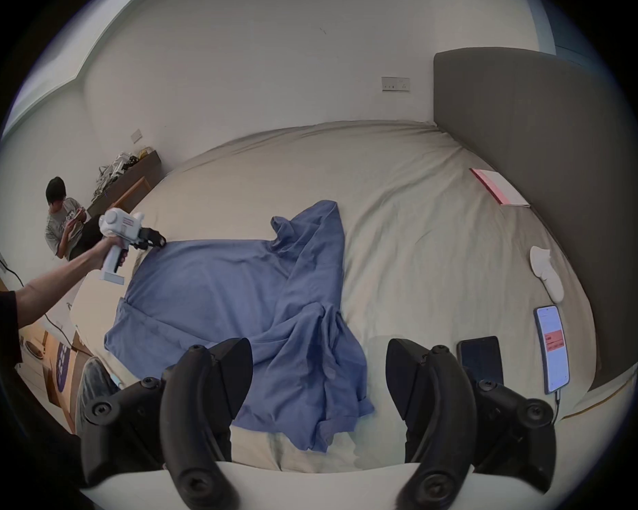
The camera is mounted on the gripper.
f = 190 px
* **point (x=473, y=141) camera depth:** 0.570 m
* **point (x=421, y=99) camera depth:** 0.852 m
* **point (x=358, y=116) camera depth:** 1.028 m
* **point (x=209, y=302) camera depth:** 0.326 m
